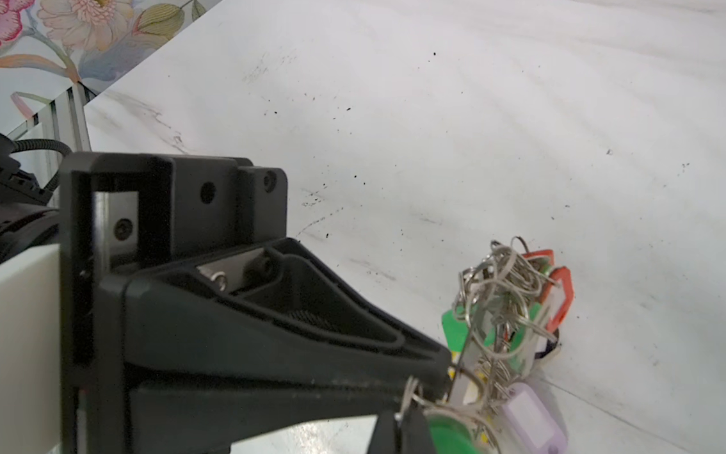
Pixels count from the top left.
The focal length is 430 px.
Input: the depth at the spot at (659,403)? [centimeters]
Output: ~24.8 centimeters
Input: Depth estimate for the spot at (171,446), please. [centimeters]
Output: ~11.8 centimeters
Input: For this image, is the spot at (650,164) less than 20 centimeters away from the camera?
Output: no
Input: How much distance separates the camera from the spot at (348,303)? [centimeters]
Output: ~13.7 centimeters
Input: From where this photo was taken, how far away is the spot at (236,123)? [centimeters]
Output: ~47.5 centimeters
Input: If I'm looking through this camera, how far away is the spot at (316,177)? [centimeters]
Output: ~40.7 centimeters
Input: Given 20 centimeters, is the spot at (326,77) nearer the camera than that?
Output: no
